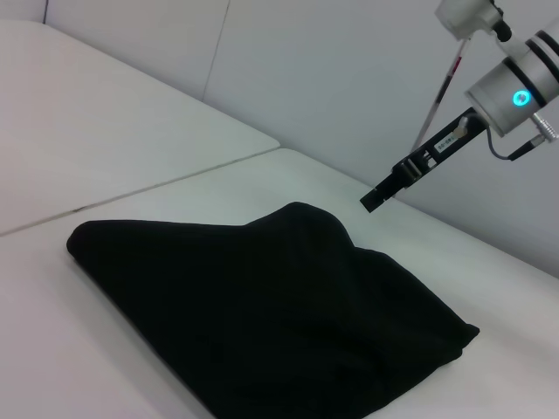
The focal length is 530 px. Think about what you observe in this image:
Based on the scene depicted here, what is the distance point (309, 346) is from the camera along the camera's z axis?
432 millimetres

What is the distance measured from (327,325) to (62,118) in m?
0.447

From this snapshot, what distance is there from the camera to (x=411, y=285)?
1.774 feet

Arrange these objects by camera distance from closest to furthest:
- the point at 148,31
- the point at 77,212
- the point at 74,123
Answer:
the point at 77,212 < the point at 74,123 < the point at 148,31

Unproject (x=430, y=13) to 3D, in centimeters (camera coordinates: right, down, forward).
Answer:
(22.8, -29.1, 78.1)

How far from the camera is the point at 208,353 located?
389 mm

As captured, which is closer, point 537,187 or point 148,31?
point 537,187

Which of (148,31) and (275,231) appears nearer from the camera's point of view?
(275,231)

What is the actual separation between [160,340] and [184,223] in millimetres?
171

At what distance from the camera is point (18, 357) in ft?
1.084

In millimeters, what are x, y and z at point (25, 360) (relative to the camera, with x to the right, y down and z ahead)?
(-152, 91, 331)

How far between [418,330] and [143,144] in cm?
42.1

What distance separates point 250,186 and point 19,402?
0.440 metres

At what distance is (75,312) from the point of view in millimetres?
382

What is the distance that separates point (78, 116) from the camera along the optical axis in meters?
0.711

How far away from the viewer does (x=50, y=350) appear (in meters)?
0.344

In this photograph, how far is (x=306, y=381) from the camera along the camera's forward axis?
15.54 inches

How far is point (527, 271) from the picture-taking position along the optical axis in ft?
2.488

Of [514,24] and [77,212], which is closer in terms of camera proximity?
[77,212]

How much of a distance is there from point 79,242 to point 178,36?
62.5cm

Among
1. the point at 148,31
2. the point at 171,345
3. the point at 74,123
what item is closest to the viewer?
the point at 171,345

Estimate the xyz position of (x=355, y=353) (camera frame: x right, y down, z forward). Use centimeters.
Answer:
(6.7, 11.7, 44.1)

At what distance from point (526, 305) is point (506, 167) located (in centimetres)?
22.8
